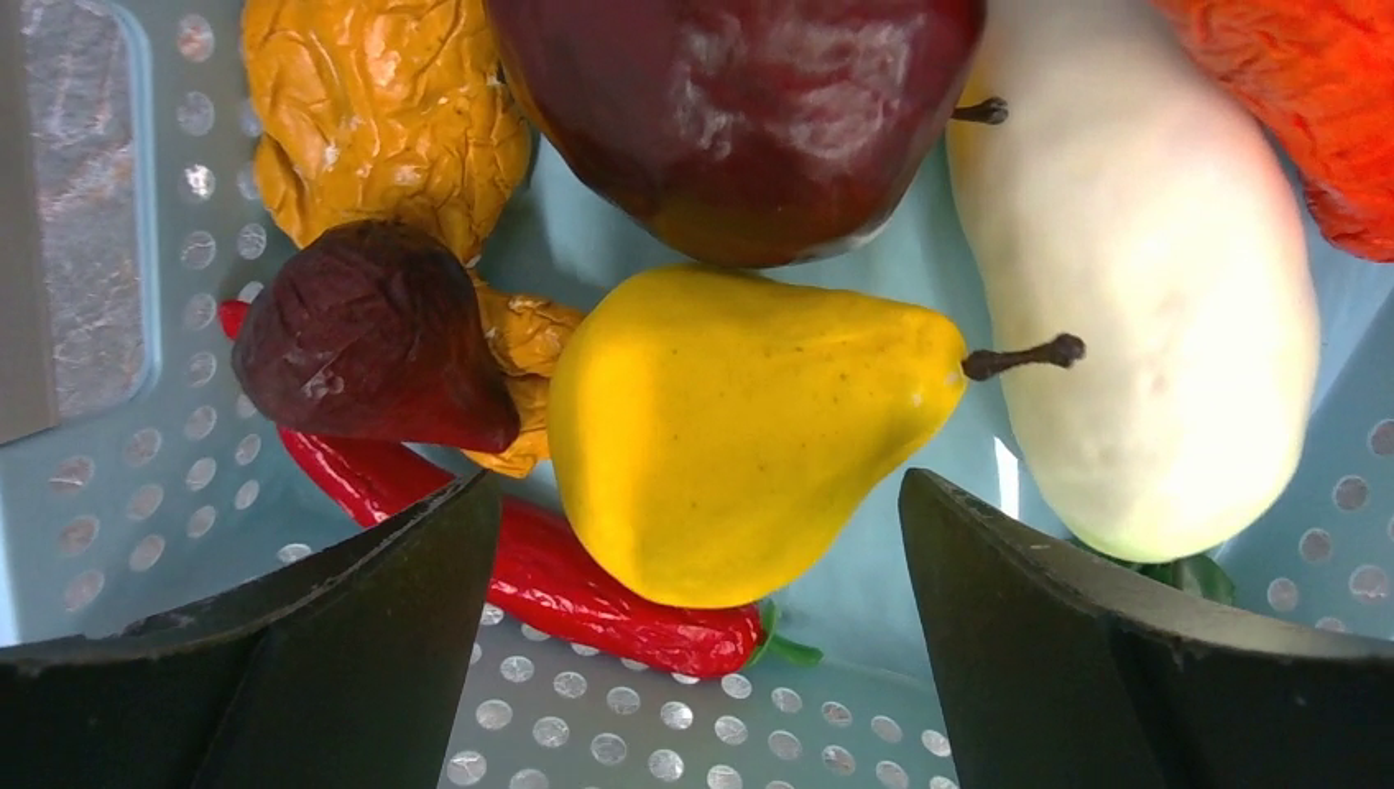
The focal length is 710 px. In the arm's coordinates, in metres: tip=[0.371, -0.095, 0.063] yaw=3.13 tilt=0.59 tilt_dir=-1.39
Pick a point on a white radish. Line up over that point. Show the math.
White radish: at (1130, 214)
Going straight down, the gripper lands at: (699, 485)
Error right in the picture ≈ 0.074 m
Error up in the picture ≈ 0.056 m
Picture right, in the arm's axes = (cos(yaw), sin(yaw)) = (cos(3.13), sin(3.13)) = (-1.000, 0.012)
Picture up, in the arm's axes = (-sin(yaw), cos(yaw)) = (-0.012, -1.000)
Move = error right × picture right + error up × picture up = 0.074 × (-1.000, 0.012) + 0.056 × (-0.012, -1.000) = (-0.075, -0.055) m
New position = tip + move = (0.371, -0.095) + (-0.075, -0.055) = (0.296, -0.150) m
Length of the move = √((-0.075)² + (-0.055)²) = 0.093 m
Already lined up (within 0.02 m)? 0.093 ≥ 0.02, so no
